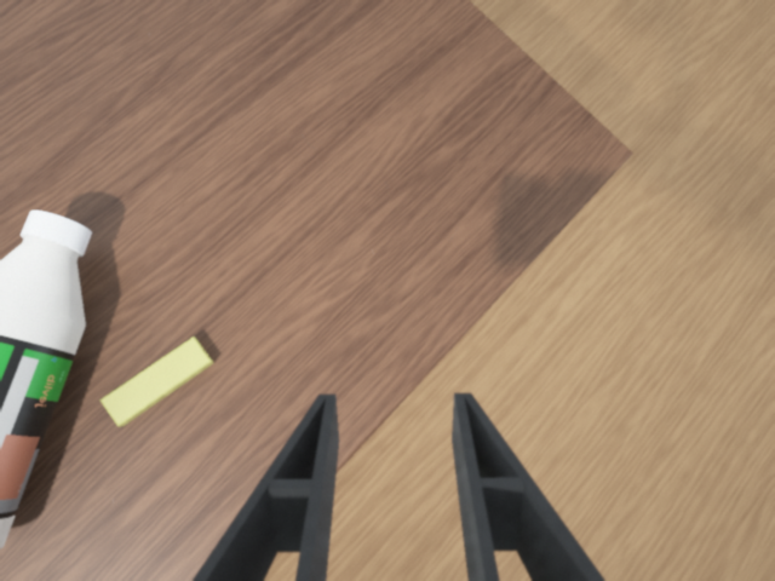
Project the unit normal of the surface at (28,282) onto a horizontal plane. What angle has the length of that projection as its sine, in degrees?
30°
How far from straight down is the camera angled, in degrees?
15°
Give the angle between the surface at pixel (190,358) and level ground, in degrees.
0°
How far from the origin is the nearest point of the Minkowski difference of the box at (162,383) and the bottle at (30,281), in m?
0.019 m
